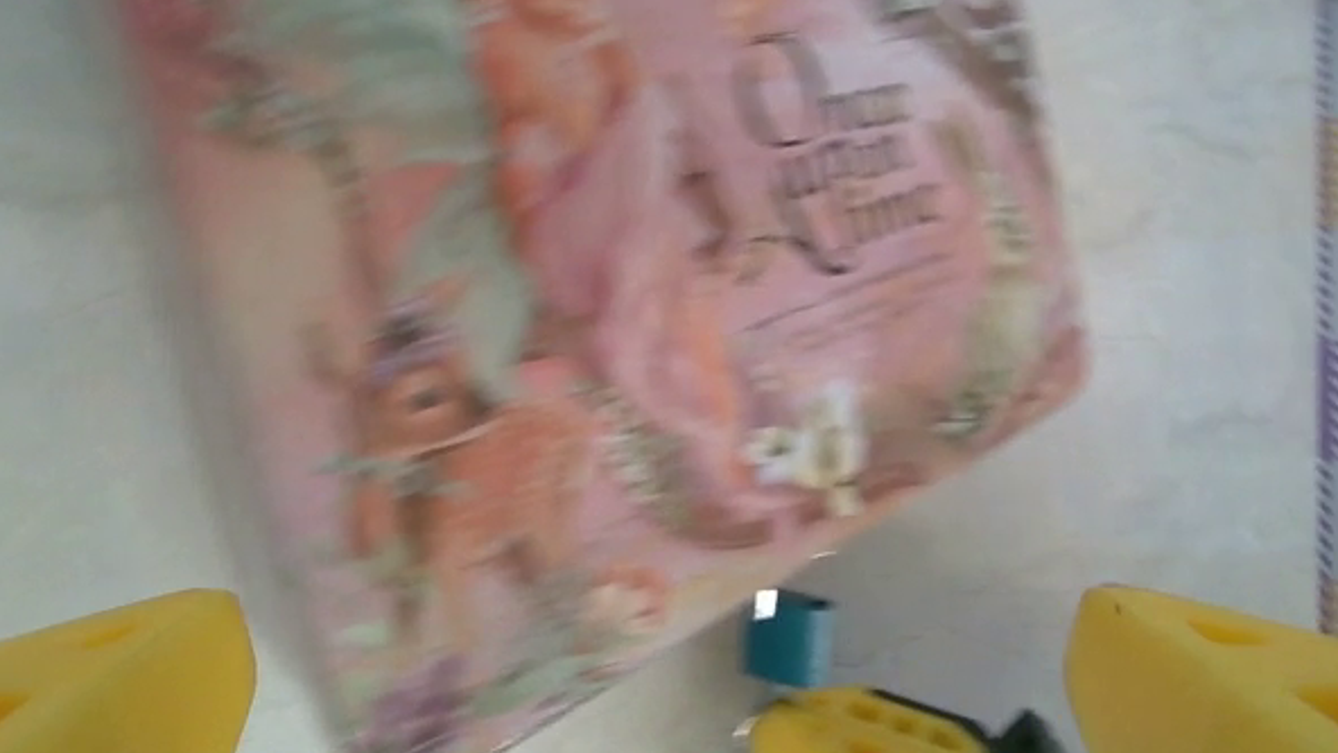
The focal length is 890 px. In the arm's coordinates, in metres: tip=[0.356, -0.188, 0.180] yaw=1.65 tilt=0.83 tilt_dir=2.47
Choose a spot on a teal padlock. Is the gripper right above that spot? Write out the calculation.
Teal padlock: pixel (792, 638)
Where the gripper would land: (397, 548)
Error right in the picture: about 0.129 m
Error up in the picture: about -0.042 m
Picture right, in the arm's axes = (cos(yaw), sin(yaw)) = (cos(1.65), sin(1.65)) = (-0.079, 0.997)
Picture up, in the arm's axes = (-sin(yaw), cos(yaw)) = (-0.997, -0.079)
Move = error right * picture right + error up * picture up = 0.129 * (-0.079, 0.997) + (-0.042) * (-0.997, -0.079) = (0.032, 0.132) m
Target = tip + move = (0.356, -0.188) + (0.032, 0.132) = (0.388, -0.056) m
Distance to move = sqrt(0.032^2 + 0.132^2) = 0.136 m
Lined up (within 0.02 m)? 0.136 >= 0.02, so no
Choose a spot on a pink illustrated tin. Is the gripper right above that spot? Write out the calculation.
Pink illustrated tin: pixel (597, 209)
Where the gripper would land: (397, 548)
Error right in the picture: about 0.038 m
Error up in the picture: about 0.063 m
Picture right, in the arm's axes = (cos(yaw), sin(yaw)) = (cos(1.65), sin(1.65)) = (-0.079, 0.997)
Picture up, in the arm's axes = (-sin(yaw), cos(yaw)) = (-0.997, -0.079)
Move = error right * picture right + error up * picture up = 0.038 * (-0.079, 0.997) + 0.063 * (-0.997, -0.079) = (-0.066, 0.033) m
Target = tip + move = (0.356, -0.188) + (-0.066, 0.033) = (0.290, -0.155) m
Distance to move = sqrt((-0.066)^2 + 0.033^2) = 0.074 m
Lined up (within 0.02 m)? 0.074 >= 0.02, so no
